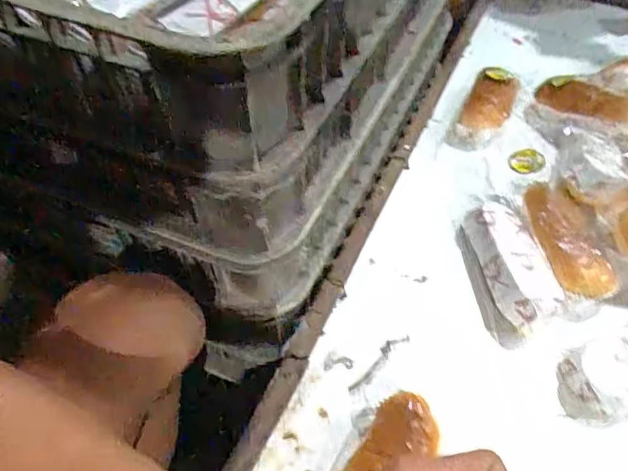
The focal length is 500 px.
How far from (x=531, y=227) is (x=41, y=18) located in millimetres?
478

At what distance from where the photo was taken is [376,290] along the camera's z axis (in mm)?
518

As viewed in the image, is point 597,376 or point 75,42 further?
point 597,376

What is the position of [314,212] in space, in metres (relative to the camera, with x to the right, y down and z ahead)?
(0.000, -0.018, 0.389)

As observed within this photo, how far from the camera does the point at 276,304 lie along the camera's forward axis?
0.436 metres

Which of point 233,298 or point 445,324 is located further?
point 445,324

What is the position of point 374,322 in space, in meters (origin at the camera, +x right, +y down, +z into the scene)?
(0.061, 0.088, 0.497)

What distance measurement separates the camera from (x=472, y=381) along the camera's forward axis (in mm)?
455

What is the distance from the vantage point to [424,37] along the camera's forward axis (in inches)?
22.22

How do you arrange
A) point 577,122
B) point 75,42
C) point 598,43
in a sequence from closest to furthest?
point 75,42, point 577,122, point 598,43

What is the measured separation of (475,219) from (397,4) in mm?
238

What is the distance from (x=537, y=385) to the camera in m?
0.457

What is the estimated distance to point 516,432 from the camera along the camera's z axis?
1.434ft

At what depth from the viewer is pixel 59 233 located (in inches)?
18.50

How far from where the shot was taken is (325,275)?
506 millimetres

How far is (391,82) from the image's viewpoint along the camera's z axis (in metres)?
0.473

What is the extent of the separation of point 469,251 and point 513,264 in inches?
2.47

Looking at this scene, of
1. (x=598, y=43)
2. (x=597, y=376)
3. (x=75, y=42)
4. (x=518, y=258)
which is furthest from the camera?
(x=598, y=43)

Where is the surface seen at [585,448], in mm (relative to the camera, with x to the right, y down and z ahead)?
(238, 187, 428)

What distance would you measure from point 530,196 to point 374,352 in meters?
0.255

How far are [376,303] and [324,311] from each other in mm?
55

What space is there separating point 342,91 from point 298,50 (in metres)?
0.088

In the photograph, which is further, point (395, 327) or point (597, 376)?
point (395, 327)
